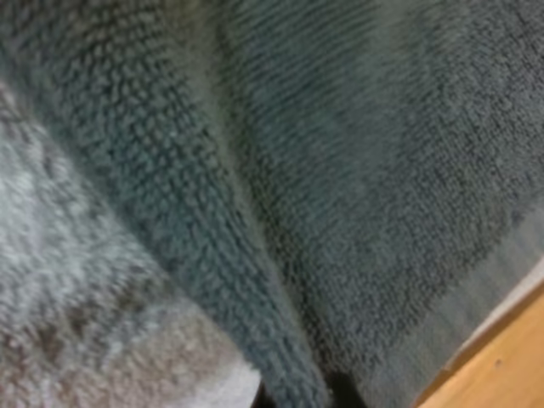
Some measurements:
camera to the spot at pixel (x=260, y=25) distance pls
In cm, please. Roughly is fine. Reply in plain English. About 10 centimetres from the camera.
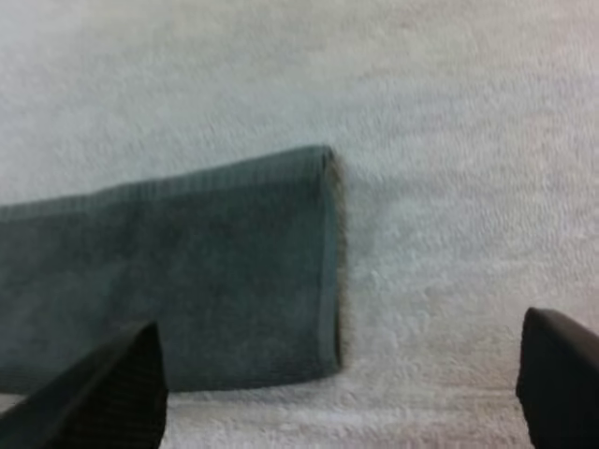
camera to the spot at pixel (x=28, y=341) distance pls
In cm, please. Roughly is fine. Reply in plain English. About 39 centimetres from the camera.
